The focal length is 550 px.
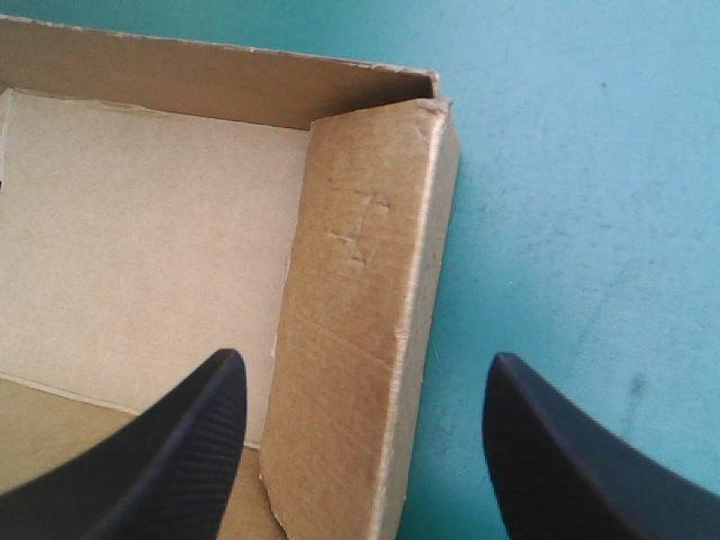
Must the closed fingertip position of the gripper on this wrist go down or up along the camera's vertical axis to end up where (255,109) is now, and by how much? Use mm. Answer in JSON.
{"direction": "up", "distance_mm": 98}

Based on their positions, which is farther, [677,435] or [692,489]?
[677,435]

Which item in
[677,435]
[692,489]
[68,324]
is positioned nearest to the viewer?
[692,489]

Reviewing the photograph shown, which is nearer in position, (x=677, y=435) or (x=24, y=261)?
(x=677, y=435)

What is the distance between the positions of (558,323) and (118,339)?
0.237 meters

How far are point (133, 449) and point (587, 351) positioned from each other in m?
0.235

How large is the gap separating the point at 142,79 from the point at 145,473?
0.228 meters

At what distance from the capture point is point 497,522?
0.272m

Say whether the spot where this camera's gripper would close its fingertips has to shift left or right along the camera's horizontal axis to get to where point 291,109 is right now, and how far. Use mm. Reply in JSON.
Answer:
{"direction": "left", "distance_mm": 33}

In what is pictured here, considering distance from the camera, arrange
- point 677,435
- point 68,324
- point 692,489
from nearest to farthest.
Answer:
1. point 692,489
2. point 677,435
3. point 68,324

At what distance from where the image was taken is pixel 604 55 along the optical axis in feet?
0.888

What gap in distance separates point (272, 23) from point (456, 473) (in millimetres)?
256

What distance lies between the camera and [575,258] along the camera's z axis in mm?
270

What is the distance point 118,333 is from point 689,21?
33.3 cm

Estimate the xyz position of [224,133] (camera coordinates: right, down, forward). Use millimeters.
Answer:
(-74, -61, 308)

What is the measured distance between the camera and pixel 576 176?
0.271 metres

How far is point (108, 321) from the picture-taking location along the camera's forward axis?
0.317 metres

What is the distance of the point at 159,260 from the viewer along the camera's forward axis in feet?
1.024

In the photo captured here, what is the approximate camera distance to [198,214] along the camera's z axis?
309 millimetres

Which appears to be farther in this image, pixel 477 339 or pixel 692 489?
pixel 477 339

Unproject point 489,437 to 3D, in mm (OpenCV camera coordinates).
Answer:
(27, 40, 115)

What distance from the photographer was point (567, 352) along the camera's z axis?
269 millimetres

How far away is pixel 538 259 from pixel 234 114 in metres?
0.172

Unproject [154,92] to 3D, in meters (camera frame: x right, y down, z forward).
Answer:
(-0.103, -0.076, 0.282)

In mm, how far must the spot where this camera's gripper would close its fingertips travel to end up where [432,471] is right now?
182

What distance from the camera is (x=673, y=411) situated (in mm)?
257

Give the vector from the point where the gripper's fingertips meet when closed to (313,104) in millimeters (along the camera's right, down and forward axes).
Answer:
(-21, -94, 123)
